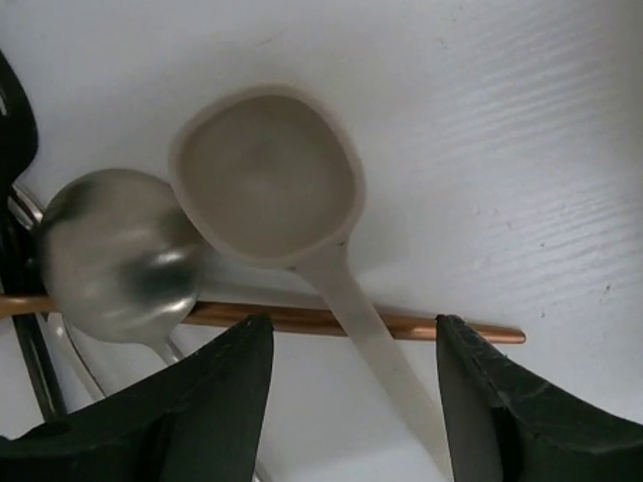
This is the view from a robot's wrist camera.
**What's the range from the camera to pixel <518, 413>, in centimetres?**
7.6 centimetres

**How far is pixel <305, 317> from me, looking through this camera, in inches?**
7.0 inches

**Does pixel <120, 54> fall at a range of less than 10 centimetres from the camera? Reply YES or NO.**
NO

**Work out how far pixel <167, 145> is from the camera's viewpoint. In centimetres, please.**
16.4 centimetres

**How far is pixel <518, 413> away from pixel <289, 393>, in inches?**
5.1 inches

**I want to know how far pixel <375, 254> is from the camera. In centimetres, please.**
17.2 centimetres

